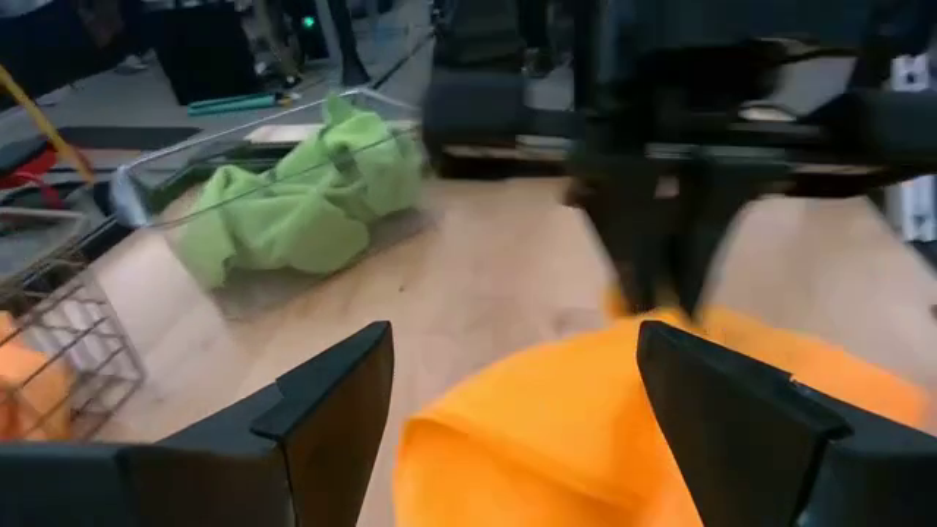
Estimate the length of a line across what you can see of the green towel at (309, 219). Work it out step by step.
Physical size ≈ 11.1 cm
Opposite edges: (275, 166), (340, 267)
Size in the image = √((340 - 275)² + (267 - 166)²) = 120 px
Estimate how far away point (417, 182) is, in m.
0.438
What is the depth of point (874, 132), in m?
0.155
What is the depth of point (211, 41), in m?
3.949
